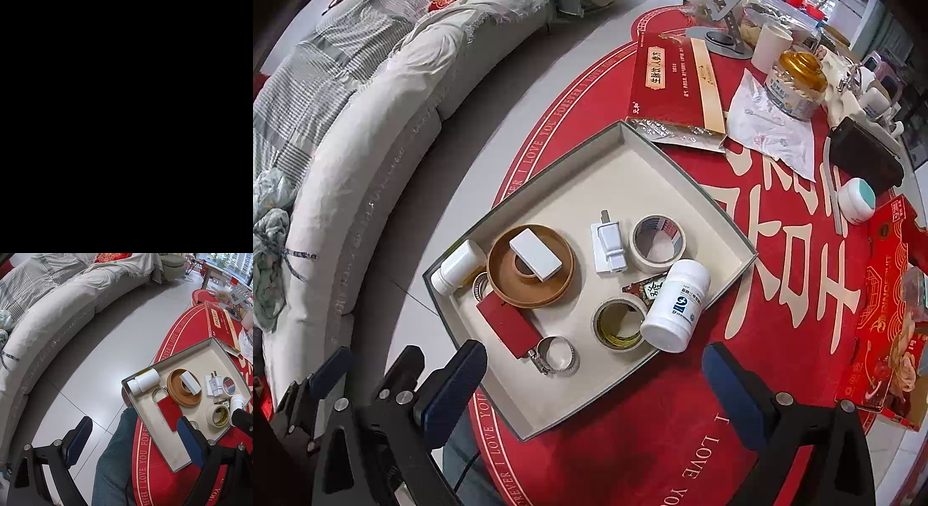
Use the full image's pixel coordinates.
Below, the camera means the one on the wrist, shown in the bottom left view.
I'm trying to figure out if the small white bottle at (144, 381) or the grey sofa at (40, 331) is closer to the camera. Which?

small white bottle

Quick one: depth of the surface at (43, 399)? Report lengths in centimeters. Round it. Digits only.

74

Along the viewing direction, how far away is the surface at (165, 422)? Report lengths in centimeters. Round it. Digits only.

22

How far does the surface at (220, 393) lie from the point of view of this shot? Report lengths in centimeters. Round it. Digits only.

19

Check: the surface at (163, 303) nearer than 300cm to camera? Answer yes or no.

Yes.

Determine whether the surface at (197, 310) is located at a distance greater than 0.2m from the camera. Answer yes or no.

Yes.

